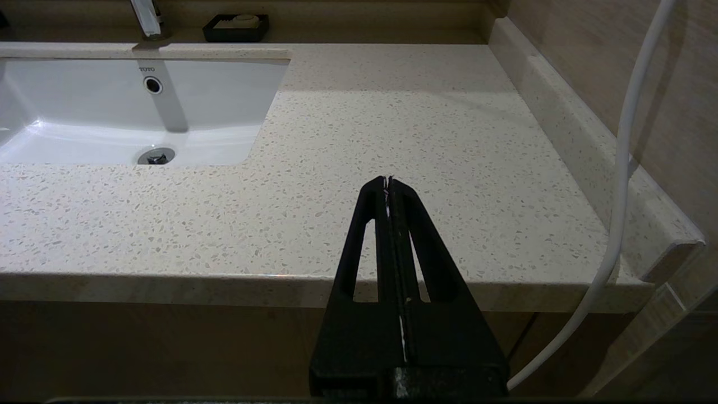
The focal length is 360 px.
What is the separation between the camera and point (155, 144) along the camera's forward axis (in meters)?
0.62

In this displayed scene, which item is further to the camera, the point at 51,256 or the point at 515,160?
the point at 515,160

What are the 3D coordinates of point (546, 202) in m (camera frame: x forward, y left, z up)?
(0.290, -0.149, 0.001)

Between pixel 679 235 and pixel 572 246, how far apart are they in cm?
6.0

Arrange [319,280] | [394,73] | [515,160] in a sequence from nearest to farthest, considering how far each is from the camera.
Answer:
[319,280] → [515,160] → [394,73]

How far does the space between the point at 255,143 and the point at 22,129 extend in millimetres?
526

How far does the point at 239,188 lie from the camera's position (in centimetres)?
31.0

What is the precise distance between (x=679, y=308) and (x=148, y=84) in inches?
28.21

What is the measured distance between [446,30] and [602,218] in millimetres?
436

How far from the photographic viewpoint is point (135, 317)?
30.8 cm

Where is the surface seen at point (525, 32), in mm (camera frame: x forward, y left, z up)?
(448, -205, 213)

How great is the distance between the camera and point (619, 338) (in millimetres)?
272

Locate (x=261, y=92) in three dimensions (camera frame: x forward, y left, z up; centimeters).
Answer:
(58.4, 16.2, 18.0)

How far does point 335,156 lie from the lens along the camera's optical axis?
342 millimetres

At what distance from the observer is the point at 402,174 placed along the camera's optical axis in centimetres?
31.8

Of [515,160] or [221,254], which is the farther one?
[515,160]

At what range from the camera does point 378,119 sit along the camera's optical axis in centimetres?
38.9

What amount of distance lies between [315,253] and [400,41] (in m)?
0.43

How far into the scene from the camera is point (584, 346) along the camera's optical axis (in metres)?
0.31

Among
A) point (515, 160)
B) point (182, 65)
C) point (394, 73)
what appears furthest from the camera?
point (182, 65)

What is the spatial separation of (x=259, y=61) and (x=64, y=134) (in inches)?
15.09

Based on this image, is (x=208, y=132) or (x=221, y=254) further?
(x=208, y=132)

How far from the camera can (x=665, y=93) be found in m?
0.24
